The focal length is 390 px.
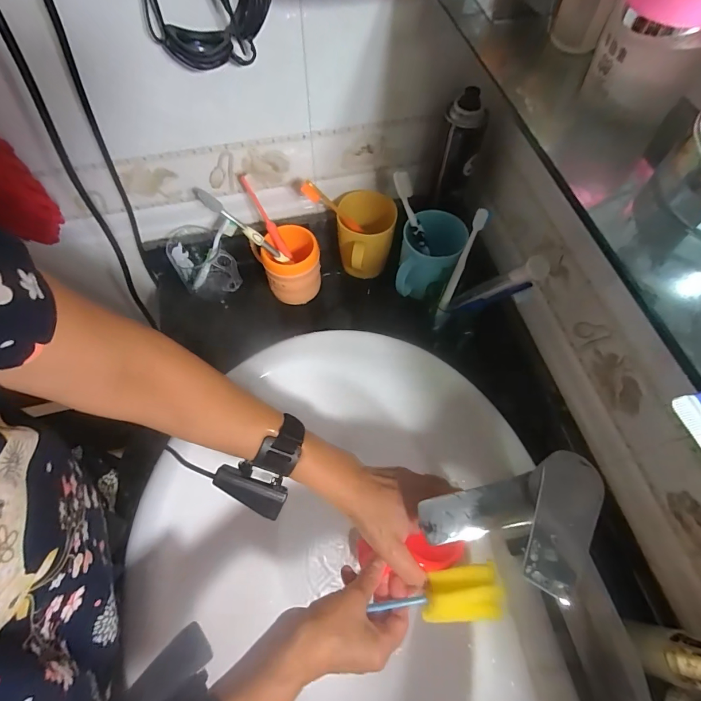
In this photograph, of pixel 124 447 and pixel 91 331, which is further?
pixel 124 447

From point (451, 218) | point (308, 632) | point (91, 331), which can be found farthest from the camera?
point (451, 218)

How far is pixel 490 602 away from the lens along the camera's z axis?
360 millimetres

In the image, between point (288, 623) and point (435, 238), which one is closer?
point (288, 623)

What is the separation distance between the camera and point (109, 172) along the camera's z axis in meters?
0.455

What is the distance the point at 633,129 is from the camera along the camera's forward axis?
0.237m

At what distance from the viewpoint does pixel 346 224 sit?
52.6 cm

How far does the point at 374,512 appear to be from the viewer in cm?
36.6

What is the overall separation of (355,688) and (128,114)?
69.4 cm

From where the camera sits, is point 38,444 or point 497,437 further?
point 497,437

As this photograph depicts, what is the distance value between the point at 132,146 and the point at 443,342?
0.453m

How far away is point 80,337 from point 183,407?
88mm

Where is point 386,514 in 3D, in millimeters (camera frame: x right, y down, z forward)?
(34, 155, 368)

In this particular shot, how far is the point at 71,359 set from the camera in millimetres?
255

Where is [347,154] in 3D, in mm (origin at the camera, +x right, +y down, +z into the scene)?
(-4, -257, 509)

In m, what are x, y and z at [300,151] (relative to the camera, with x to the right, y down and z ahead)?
(-0.063, -0.251, 0.491)

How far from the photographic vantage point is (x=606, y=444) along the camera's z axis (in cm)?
40.2

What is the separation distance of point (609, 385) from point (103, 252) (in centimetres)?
63.7

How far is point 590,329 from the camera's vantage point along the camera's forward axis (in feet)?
1.280

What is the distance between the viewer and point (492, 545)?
42.9 cm

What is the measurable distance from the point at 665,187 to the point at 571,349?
9.98 inches

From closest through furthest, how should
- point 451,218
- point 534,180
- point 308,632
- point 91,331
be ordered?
point 91,331 < point 308,632 < point 534,180 < point 451,218

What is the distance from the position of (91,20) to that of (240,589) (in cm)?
63.1
